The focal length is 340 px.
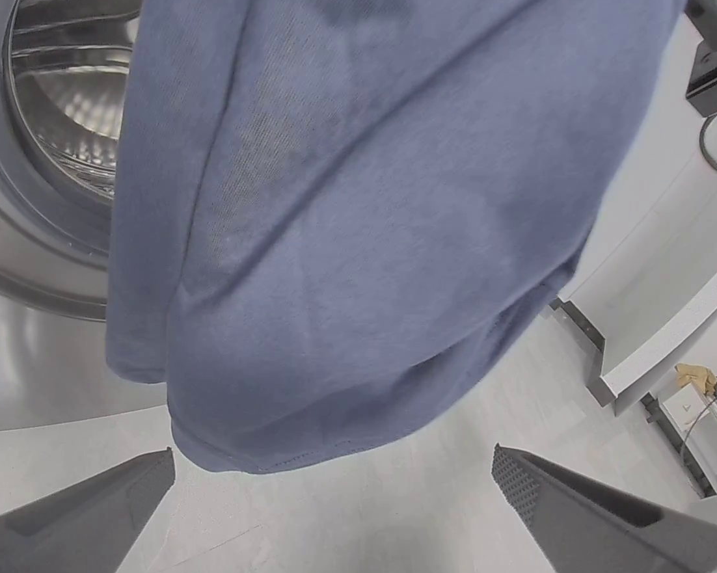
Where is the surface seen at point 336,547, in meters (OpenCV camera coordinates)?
(-0.027, 0.414, 0.451)

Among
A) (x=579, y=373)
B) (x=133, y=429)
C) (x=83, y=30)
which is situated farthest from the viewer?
(x=579, y=373)

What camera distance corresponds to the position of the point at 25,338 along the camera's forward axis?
0.723ft

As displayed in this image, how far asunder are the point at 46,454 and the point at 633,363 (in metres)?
2.112

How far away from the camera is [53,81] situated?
29.0cm

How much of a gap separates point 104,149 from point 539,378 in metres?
1.551

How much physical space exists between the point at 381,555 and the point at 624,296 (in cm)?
244.1

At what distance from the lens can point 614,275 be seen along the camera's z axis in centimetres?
207.0

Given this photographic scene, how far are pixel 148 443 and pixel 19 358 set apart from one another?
0.245 metres

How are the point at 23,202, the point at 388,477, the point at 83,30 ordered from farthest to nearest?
the point at 388,477 → the point at 83,30 → the point at 23,202

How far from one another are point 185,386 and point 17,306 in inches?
8.71

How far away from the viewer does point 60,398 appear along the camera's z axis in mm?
301

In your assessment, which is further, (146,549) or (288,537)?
(288,537)

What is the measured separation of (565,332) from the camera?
2.039 meters

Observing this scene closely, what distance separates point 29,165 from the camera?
0.169m

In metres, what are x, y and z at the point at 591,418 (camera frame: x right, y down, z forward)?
(1.074, 0.600, 1.329)

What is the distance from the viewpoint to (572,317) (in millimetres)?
2383

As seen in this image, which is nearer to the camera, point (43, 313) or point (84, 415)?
point (43, 313)

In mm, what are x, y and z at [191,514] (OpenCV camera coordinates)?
(-225, 319, 378)

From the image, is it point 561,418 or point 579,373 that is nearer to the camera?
point 561,418

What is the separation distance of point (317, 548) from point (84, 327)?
0.452 m

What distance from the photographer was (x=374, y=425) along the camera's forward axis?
0.138 m

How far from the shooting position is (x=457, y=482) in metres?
0.681
